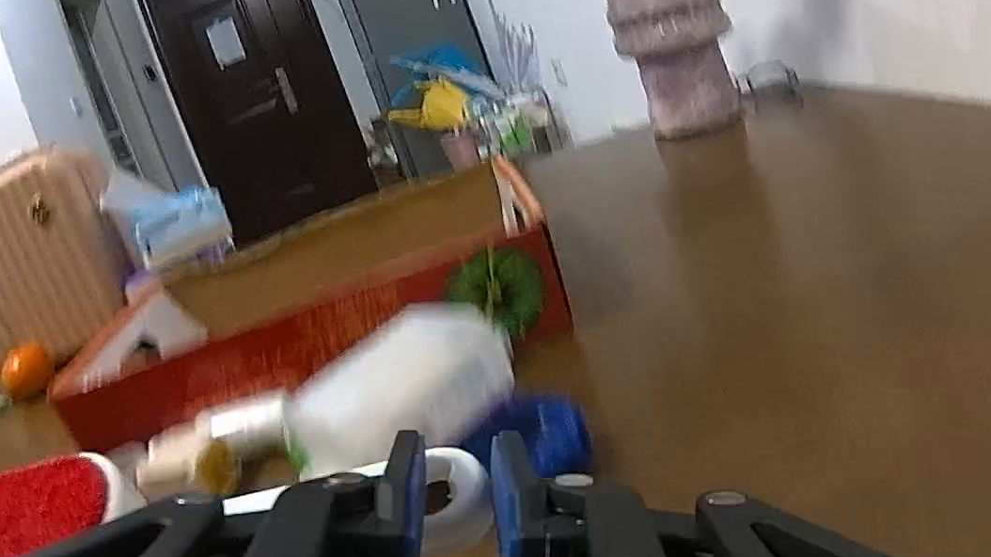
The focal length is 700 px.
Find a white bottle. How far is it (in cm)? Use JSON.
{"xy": [432, 371], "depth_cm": 28.1}
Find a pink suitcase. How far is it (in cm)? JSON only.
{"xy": [24, 239], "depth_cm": 68.0}
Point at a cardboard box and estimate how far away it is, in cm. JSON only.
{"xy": [411, 230], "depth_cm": 60.7}
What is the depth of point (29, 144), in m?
2.565
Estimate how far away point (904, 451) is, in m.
0.209
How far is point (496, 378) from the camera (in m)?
0.296
